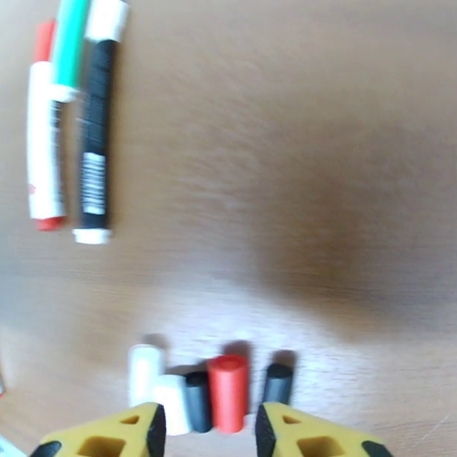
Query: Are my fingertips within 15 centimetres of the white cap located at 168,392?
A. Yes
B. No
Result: A.
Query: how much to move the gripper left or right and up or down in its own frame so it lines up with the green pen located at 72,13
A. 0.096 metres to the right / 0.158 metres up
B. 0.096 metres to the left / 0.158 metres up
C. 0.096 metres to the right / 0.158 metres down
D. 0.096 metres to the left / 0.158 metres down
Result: B.
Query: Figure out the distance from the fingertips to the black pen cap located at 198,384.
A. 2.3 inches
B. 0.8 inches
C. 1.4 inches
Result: A.
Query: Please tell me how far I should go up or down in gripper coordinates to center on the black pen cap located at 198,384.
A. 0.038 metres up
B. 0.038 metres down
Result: B.
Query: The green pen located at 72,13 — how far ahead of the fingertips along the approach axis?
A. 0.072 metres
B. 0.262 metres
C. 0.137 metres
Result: C.
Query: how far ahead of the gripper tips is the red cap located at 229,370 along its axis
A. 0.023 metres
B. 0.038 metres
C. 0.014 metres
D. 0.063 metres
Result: B.
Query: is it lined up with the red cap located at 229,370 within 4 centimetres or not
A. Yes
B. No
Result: A.
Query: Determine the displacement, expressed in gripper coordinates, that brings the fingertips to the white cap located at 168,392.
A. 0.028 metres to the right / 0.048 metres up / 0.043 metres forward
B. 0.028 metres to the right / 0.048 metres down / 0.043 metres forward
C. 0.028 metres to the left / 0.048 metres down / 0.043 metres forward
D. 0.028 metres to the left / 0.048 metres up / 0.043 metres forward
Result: C.
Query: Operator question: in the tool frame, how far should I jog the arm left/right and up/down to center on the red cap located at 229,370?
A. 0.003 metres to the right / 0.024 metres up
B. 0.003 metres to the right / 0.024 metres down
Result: B.
